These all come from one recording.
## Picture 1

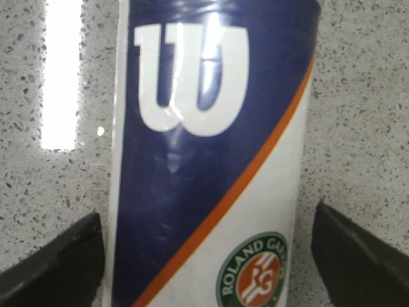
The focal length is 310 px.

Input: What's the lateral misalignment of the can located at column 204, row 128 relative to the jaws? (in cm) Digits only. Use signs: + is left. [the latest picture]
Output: +0.2
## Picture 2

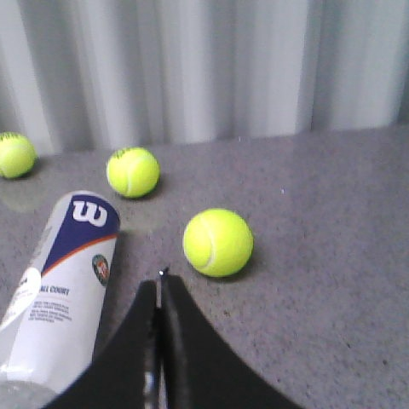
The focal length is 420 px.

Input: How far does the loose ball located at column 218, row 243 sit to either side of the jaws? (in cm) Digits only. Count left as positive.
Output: -5.4
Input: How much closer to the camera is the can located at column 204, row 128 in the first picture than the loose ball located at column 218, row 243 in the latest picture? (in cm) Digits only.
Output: 30.0
